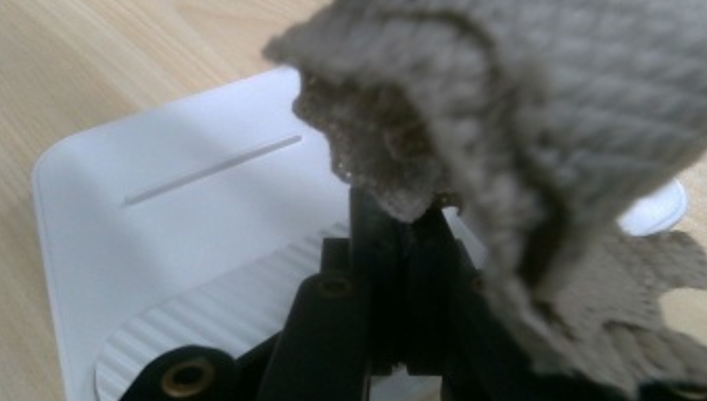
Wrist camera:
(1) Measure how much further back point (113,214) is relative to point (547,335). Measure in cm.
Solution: 6.8 cm.
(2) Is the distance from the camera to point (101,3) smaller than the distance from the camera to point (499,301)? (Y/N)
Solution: N.
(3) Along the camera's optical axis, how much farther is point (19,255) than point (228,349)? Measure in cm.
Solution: 4.9 cm.
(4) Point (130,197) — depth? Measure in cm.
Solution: 13.2 cm.
